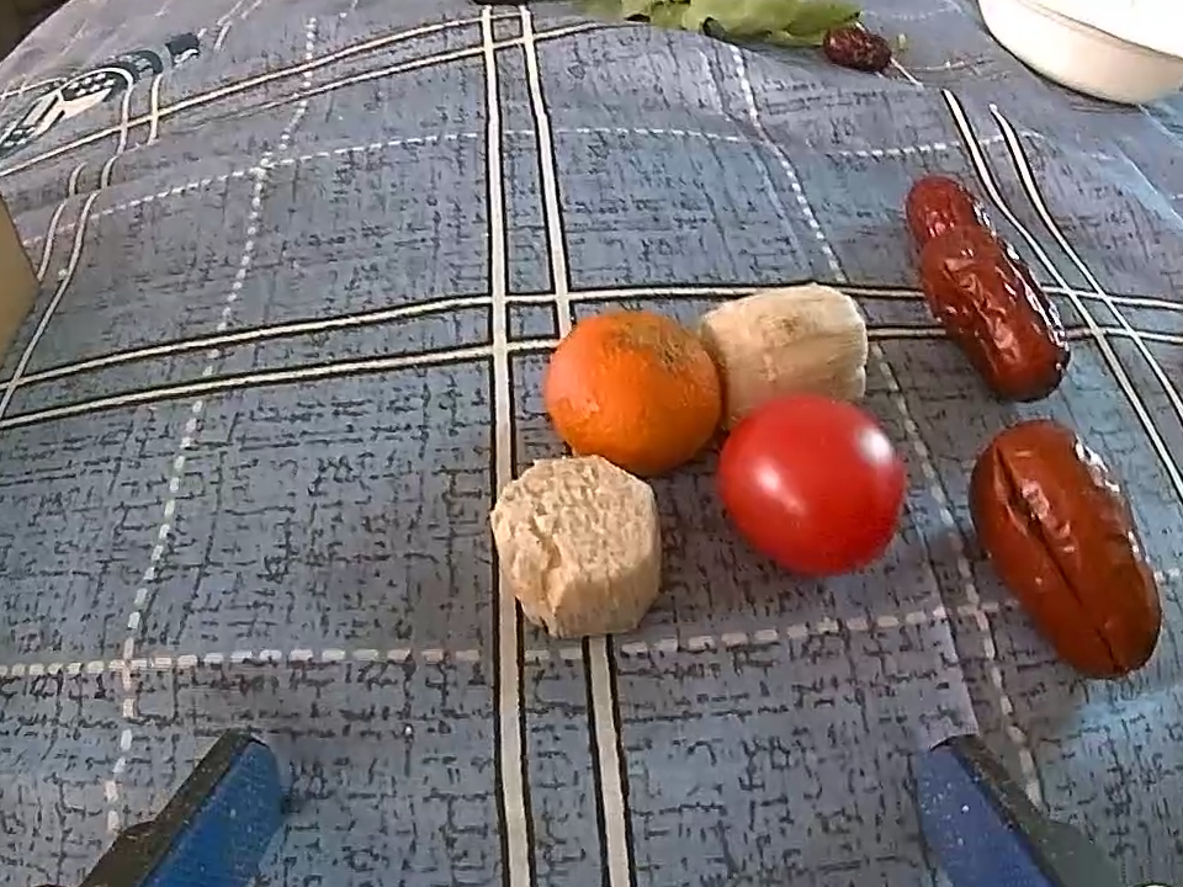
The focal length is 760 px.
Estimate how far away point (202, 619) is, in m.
0.12
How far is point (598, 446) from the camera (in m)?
0.13
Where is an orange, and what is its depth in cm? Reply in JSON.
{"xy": [634, 391], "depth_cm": 12.7}
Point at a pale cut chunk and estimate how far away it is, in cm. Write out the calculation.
Position in the image: (578, 545)
Edges: (567, 457), (589, 637)
Size in the image = √((589 - 567)² + (637 - 457)²) = 181 px
Physical size ≈ 2.9 cm
Depth = focal length · physical size / size in the image = 760 · 2.9 / 181 = 12.2 cm
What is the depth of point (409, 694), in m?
0.12
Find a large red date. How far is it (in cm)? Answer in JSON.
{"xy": [1065, 548], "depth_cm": 10.8}
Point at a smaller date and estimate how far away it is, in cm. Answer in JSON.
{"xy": [942, 206], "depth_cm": 17.3}
